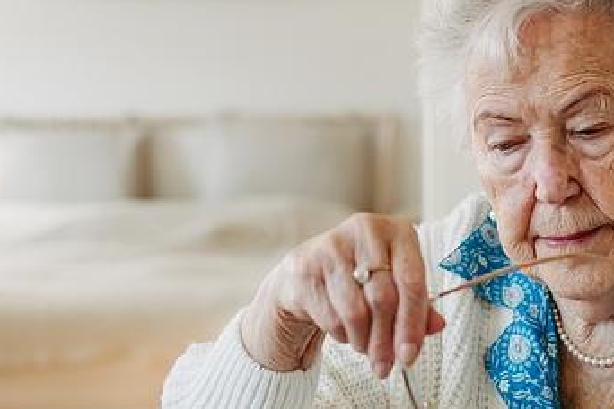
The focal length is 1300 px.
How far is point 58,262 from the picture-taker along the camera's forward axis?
13.7 feet

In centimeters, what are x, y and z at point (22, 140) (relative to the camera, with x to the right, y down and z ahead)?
(-119, -26, 557)

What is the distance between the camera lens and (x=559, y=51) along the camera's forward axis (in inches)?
47.0

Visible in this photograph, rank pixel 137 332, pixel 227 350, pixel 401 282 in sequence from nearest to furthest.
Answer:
pixel 401 282 < pixel 227 350 < pixel 137 332

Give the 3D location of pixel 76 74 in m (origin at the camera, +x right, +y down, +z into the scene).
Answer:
(-1.01, -0.56, 5.80)

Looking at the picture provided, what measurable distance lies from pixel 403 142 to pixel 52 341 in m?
2.50

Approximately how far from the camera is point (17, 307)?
3.42 m

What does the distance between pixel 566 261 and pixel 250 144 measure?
4233 mm

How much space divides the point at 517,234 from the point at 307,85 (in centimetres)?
444

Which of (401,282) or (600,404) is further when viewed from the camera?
(600,404)

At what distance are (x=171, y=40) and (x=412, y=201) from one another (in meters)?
1.26

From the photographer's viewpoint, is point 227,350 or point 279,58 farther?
point 279,58

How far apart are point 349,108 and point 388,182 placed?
14.6 inches

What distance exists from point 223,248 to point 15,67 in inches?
67.4

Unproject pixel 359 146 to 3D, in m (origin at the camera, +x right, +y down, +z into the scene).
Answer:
(0.22, -0.24, 5.40)

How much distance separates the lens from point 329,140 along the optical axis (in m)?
5.36

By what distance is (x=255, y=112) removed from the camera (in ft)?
18.6

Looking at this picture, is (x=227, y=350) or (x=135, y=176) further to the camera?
(x=135, y=176)

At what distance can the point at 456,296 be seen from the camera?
1.36 metres

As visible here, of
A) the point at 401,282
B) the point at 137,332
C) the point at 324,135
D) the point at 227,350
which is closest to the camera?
the point at 401,282

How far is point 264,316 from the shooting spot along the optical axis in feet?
3.74

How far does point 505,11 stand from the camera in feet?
3.96

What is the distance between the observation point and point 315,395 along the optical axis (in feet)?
4.00
